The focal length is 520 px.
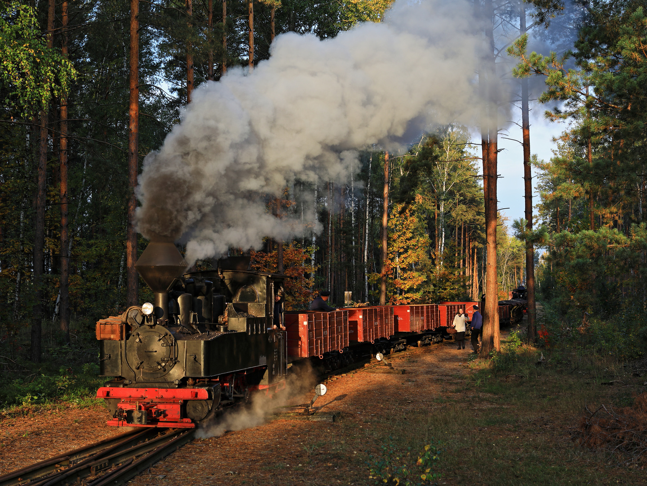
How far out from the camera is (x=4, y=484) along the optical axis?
239 inches

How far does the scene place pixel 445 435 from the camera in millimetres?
8706

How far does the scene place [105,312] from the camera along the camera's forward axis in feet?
77.4

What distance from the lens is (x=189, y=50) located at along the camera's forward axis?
51.1ft

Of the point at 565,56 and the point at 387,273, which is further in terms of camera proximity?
the point at 387,273

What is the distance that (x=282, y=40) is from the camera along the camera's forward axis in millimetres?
11536

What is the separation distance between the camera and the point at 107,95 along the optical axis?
25104 millimetres

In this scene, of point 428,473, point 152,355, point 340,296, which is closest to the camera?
point 428,473

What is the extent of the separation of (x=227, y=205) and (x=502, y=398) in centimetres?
774

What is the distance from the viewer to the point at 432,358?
66.5ft

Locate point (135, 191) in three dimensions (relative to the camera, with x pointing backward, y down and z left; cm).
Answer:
(-1328, -131, 485)

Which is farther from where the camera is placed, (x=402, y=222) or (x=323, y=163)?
(x=402, y=222)

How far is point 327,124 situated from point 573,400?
26.1 ft

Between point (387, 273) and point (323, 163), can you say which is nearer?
point (323, 163)

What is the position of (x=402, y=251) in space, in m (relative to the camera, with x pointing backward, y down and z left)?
(-33.97, 0.57, -5.11)

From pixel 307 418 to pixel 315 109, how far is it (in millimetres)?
6494

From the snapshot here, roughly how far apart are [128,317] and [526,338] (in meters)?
17.2

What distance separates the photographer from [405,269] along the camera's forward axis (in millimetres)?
36017

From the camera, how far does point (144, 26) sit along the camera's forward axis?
50.8 ft

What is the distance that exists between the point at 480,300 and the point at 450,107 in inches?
428

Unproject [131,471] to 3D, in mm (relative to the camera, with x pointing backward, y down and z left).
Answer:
(-6647, 2934, 2472)

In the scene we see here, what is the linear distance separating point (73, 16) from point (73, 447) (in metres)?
17.1

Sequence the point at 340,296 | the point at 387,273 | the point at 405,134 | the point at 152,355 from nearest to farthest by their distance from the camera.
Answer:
1. the point at 152,355
2. the point at 405,134
3. the point at 387,273
4. the point at 340,296
